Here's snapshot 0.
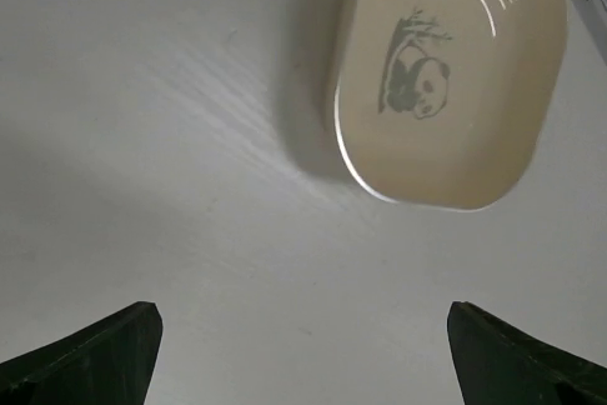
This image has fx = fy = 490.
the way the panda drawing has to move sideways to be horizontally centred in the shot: left.
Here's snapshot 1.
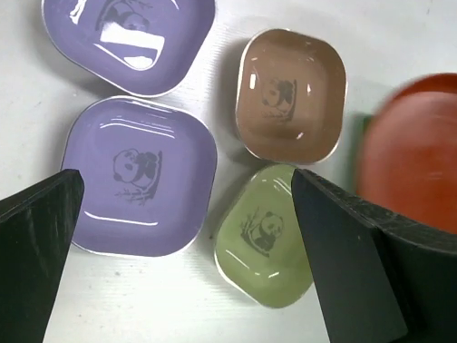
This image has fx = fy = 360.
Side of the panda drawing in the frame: left.
